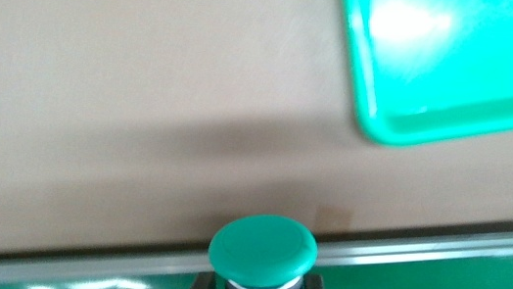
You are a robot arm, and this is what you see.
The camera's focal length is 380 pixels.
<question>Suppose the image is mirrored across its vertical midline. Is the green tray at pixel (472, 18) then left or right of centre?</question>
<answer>left</answer>
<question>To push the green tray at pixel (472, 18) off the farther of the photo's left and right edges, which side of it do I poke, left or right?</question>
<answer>right</answer>
